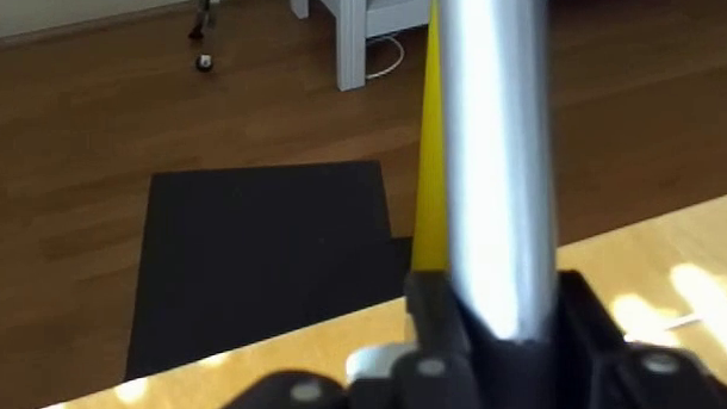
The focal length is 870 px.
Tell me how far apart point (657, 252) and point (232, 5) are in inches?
68.86

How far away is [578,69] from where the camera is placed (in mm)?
1774

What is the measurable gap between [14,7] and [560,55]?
3.715 ft

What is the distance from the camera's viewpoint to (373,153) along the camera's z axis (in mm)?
1574

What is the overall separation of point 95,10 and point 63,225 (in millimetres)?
623

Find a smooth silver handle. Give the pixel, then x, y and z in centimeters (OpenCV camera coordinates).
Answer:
[494, 60], at (2.2, -2.4, 14.6)

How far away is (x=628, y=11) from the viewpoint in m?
1.942

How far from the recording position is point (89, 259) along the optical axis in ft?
4.568

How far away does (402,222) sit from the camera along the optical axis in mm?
1440

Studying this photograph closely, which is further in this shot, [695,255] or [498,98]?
[695,255]

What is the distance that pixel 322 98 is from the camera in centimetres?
170.1

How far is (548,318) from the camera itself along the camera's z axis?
5.88 inches

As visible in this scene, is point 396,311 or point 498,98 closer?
point 498,98

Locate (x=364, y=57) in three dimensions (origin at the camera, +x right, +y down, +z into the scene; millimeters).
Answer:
(1, -282, 1687)

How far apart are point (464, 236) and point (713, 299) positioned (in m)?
0.191

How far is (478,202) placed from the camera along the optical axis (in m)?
0.149

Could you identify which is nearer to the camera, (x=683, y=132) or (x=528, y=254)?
(x=528, y=254)

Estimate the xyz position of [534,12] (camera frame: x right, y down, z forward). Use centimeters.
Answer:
(2.8, -3.2, 14.7)
